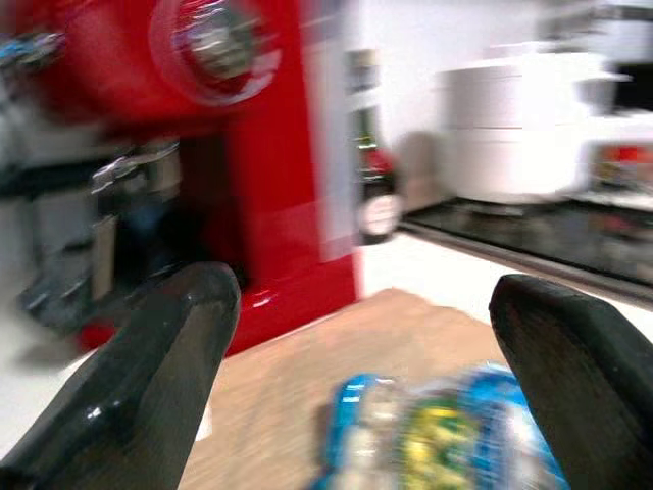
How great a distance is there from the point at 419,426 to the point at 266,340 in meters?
0.178

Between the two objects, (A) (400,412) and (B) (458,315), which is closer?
(A) (400,412)

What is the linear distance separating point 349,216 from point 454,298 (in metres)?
0.133

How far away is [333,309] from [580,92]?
15.41 inches

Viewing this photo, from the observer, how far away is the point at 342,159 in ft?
1.180

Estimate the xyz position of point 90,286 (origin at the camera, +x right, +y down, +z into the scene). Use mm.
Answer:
(-174, 28, 303)

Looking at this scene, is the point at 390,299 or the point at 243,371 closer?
the point at 243,371

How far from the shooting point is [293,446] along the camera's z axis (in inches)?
9.57

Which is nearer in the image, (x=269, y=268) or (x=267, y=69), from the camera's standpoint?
(x=267, y=69)

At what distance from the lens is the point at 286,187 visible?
1.095ft

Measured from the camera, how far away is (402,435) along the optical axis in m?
0.209

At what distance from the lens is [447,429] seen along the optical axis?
20.2cm

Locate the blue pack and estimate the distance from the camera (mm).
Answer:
[439,440], 198 mm

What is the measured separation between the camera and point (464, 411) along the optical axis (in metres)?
0.207

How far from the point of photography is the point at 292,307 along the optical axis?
36.7cm

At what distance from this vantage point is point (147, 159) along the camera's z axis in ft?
1.031

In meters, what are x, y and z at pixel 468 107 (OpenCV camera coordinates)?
(0.181, -0.179, 0.529)

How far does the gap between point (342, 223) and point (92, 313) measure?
0.705 feet
